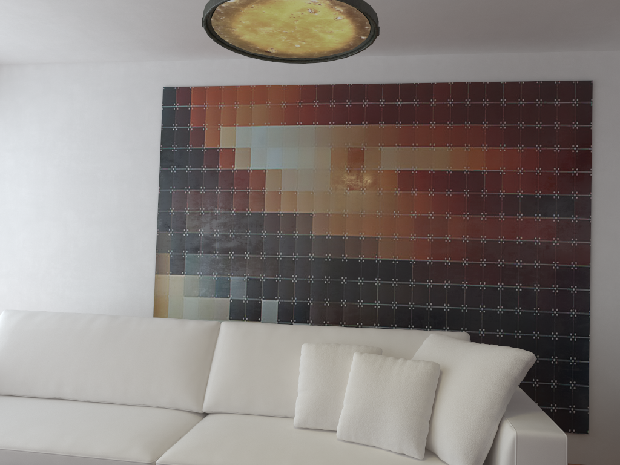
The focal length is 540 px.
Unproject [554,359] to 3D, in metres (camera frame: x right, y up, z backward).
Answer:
(1.48, -0.77, -3.25)

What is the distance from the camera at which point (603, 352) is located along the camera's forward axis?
322 centimetres

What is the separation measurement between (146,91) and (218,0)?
233cm

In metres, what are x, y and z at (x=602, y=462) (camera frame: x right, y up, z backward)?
(1.74, -1.37, -3.20)

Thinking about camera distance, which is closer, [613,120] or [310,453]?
[310,453]

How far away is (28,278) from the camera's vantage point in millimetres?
3792

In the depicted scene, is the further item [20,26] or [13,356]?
[20,26]

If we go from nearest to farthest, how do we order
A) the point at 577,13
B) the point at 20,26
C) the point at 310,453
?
the point at 310,453
the point at 577,13
the point at 20,26

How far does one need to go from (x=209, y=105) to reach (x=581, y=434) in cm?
313

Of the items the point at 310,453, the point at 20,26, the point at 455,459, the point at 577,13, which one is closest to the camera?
the point at 455,459

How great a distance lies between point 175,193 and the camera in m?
3.65

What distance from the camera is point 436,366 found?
90.6 inches

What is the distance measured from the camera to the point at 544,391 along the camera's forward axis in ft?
10.7

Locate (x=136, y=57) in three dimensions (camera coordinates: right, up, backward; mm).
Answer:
(-1181, 1193, -3656)

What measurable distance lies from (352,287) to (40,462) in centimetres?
195

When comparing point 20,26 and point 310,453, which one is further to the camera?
point 20,26

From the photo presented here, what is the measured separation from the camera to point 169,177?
3.66 m

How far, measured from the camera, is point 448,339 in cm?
254

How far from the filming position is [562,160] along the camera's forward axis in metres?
3.29

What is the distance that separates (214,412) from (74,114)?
2.39 meters

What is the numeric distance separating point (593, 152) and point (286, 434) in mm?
2467

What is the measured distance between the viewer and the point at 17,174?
3840 millimetres

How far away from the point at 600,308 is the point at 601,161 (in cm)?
89
